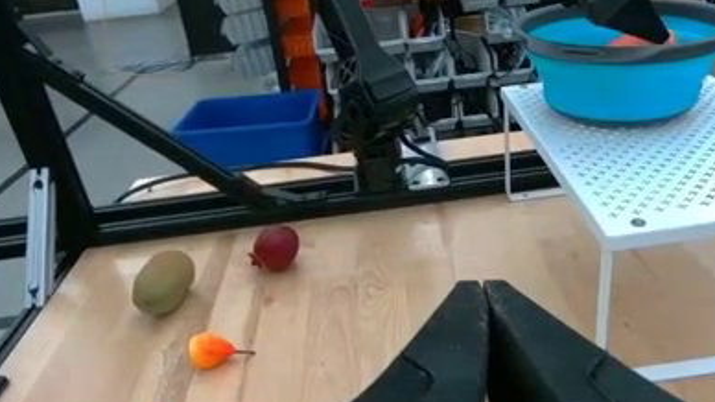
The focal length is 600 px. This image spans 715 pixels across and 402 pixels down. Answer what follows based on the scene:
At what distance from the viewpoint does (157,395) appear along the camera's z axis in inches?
19.65

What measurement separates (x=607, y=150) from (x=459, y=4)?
1830mm

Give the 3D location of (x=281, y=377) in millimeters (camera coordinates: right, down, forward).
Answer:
(-61, 144, 495)

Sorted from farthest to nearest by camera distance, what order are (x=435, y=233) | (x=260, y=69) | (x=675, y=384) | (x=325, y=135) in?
(x=260, y=69), (x=325, y=135), (x=435, y=233), (x=675, y=384)

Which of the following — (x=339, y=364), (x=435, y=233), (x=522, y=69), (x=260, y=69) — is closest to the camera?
(x=339, y=364)

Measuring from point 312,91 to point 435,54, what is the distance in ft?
1.810

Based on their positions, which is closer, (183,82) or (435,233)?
(435,233)

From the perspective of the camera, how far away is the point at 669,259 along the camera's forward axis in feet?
1.790

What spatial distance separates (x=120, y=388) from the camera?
0.513 meters

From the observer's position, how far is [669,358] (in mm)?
439

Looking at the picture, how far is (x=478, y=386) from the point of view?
0.065 m

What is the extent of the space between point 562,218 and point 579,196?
0.779ft

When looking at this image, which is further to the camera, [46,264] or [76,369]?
[46,264]

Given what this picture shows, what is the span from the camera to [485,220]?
26.09 inches

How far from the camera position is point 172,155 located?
682mm

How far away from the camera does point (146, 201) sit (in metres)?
0.778

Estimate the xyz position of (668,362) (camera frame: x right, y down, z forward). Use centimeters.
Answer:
(24.0, 12.5, 43.5)

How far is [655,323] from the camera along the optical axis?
47.5cm

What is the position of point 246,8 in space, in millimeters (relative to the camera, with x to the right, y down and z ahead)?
(-464, -817, 2593)

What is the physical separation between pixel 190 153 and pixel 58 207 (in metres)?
0.163

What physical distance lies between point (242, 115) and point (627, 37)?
213.3cm

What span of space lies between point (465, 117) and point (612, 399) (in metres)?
2.203

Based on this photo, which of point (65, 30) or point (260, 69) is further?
point (65, 30)
